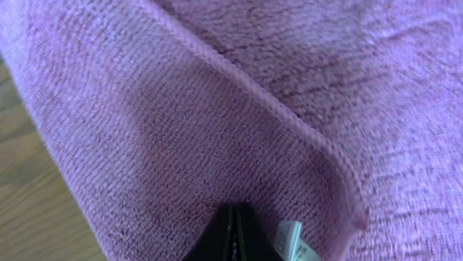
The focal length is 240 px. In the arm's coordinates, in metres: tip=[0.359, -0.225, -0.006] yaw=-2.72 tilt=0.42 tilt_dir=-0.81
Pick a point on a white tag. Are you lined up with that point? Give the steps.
White tag: at (296, 243)
Where the gripper would land: (232, 213)
Gap right in the picture ≈ 0.025 m
Gap up in the picture ≈ -0.010 m
Picture right, in the arm's axes = (cos(yaw), sin(yaw)) = (cos(-2.72), sin(-2.72)) = (-0.912, -0.409)
Picture up, in the arm's axes = (-sin(yaw), cos(yaw)) = (0.409, -0.912)
Move = gap right × picture right + gap up × picture up = 0.025 × (-0.912, -0.409) + (-0.010) × (0.409, -0.912) = (-0.027, -0.001) m
New position = tip + move = (0.359, -0.225) + (-0.027, -0.001) = (0.332, -0.226) m
Length of the move = √((-0.027)² + (-0.001)²) = 0.027 m
Lined up (within 0.02 m)? 0.027 ≥ 0.02, so no
